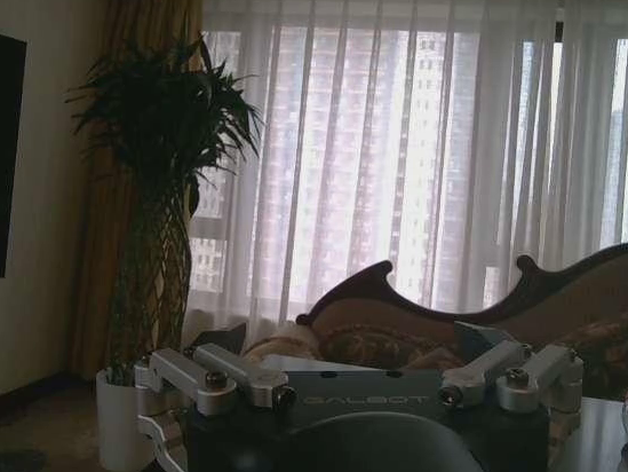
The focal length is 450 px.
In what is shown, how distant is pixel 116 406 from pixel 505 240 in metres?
1.901

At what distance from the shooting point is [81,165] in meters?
2.429

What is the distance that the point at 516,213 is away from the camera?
7.427 feet

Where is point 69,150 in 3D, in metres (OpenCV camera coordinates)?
(-1.250, -0.438, 2.326)

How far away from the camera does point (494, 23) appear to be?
2.282 metres

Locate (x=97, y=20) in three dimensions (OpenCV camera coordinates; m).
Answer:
(-1.152, -1.153, 2.404)

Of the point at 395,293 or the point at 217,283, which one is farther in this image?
the point at 217,283

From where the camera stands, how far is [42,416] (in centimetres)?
210.5

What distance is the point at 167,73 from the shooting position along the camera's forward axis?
65.21 inches

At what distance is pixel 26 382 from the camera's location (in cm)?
224.4

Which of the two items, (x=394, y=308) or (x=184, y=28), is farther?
(x=184, y=28)

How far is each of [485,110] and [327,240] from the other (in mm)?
1060

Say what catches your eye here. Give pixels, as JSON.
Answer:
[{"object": "dark table", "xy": [582, 464]}]

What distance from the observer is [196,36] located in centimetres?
237.9

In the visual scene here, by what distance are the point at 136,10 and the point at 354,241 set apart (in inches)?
67.19

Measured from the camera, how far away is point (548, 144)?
7.385 feet

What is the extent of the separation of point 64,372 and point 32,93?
1.447m

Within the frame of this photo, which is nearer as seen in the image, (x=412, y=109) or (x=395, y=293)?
(x=395, y=293)
